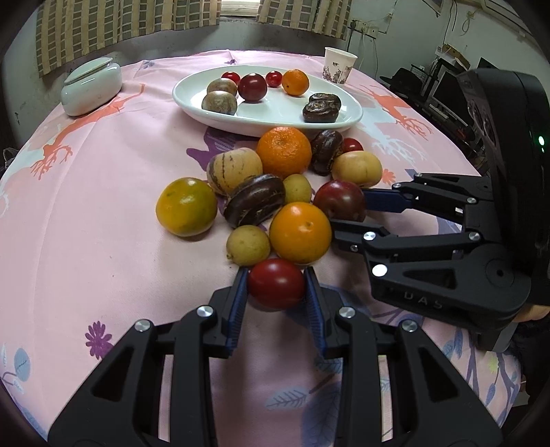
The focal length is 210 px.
### Where along the depth axis is pixel 113,318, counting from the camera? (in centimetres) Just the number.
9

### Find the real distance, not the image one, between pixel 190,134 and pixel 113,318. (in centimetres) Just the number.
19

### How far into the scene is pixel 165,163, counting from the camera? (in centimetres) Just the number.
17

### Check: pixel 428,243 nearer than 4.7 centimeters to camera?
nope

### Figure out whether pixel 325,233 or pixel 190,134 is nearer the camera.
pixel 325,233

### How far into the scene is pixel 180,77, counting from the camera? (in centimetres) Just the number.
31

### For this image, determine the depth of pixel 366,330. (in centimetres) Just the number.
6

